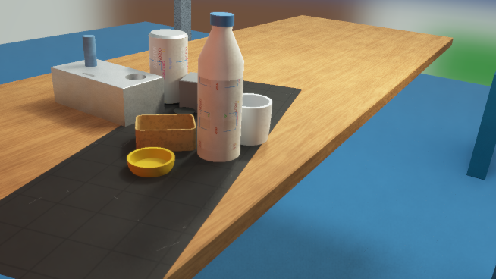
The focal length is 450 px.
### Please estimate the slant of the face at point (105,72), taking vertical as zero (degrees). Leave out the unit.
90

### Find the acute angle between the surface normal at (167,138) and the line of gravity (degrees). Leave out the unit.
90

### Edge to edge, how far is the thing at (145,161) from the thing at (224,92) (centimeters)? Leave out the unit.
3.9

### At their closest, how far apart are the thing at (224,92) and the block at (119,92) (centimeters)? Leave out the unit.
13.6

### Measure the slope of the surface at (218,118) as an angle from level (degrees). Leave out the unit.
90

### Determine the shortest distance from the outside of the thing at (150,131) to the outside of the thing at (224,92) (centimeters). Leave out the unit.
0.4

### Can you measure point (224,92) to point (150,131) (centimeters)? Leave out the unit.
12.1

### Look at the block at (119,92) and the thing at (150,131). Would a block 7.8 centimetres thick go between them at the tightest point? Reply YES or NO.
NO

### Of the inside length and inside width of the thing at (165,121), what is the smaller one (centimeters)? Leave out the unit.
5.5

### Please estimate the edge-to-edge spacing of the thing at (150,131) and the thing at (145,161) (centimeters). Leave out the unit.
1.6

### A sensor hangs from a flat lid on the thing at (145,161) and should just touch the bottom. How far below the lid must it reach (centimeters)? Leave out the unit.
1.3

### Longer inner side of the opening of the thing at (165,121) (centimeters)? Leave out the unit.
7.9

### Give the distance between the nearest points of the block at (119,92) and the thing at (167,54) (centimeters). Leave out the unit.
1.8

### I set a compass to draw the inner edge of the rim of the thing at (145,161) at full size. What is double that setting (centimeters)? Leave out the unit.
5.2

